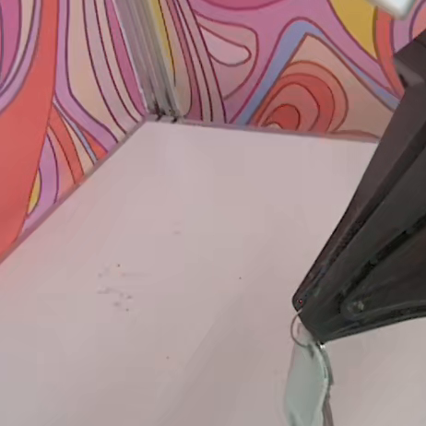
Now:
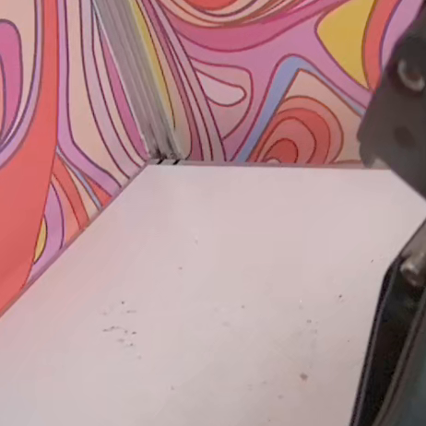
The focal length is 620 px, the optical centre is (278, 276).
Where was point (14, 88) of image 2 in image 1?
[11, 34]
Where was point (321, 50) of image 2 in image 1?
[331, 16]
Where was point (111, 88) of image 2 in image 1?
[111, 39]
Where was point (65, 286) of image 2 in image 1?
[60, 243]
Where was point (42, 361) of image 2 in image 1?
[35, 321]
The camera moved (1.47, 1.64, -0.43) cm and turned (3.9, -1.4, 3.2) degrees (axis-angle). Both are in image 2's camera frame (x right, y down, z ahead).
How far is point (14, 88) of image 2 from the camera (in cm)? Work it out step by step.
Same point in image 1: (11, 34)
Lens distortion: small, but non-square pixels can throw off triangulation
Depth by eye ≈ 74.8 cm
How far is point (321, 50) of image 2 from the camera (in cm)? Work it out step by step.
Same point in image 1: (331, 16)
Lens distortion: small, but non-square pixels can throw off triangulation
Depth by eye ≈ 77.3 cm
